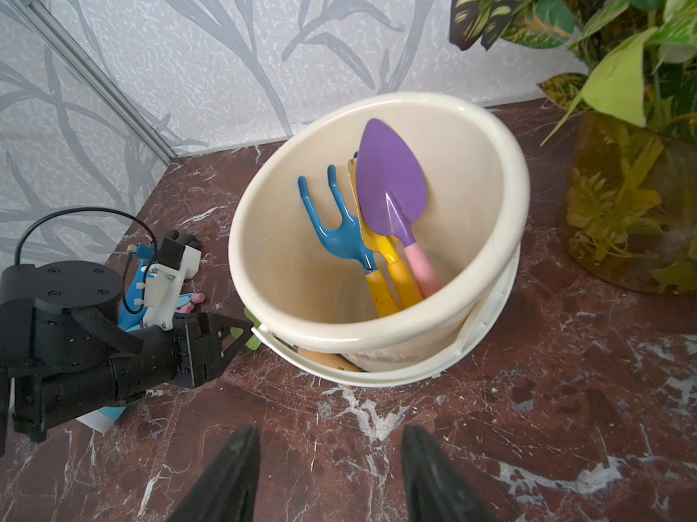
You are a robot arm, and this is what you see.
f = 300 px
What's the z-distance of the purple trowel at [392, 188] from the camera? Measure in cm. 29.9
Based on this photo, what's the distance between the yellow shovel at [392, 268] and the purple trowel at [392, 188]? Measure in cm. 7.3
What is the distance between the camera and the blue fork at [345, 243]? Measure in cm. 31.0
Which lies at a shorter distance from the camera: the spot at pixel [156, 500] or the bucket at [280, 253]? bucket at [280, 253]
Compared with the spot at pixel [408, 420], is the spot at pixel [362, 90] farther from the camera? yes
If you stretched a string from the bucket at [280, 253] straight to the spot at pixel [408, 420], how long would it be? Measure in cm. 20.0
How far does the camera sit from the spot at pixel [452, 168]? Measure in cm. 27.7
